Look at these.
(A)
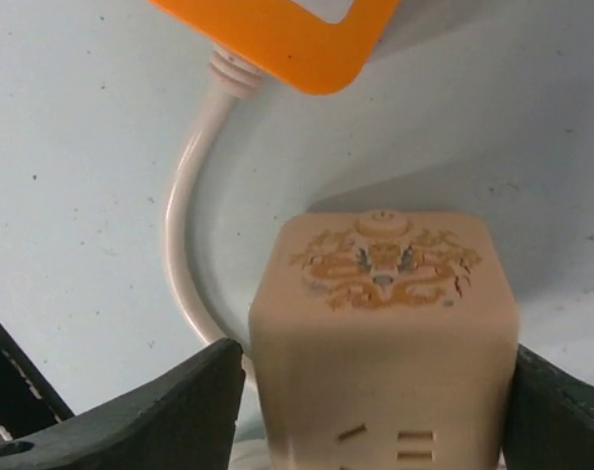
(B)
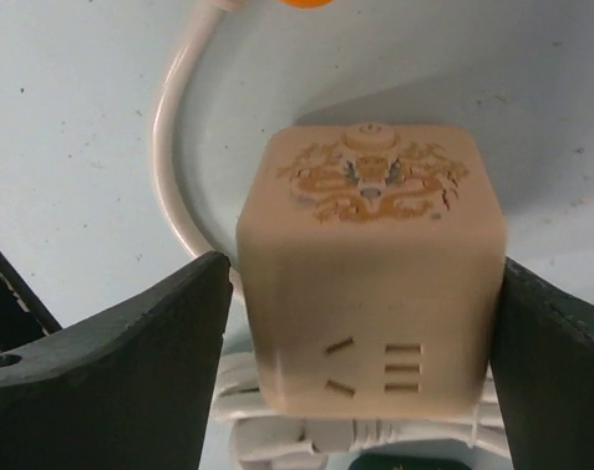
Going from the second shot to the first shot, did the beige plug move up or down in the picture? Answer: down
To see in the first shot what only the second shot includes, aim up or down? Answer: down
